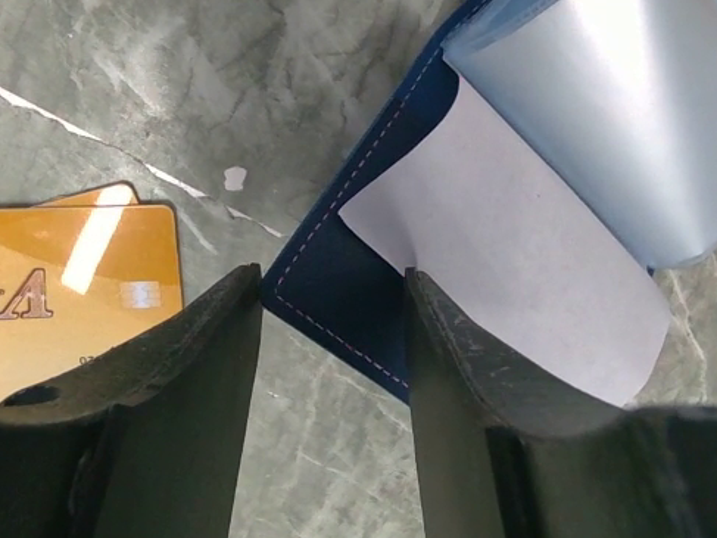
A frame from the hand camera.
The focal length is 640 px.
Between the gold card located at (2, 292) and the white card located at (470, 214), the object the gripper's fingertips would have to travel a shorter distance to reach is the white card.
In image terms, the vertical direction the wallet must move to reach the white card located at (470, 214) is down.
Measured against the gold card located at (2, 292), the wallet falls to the right in the image.
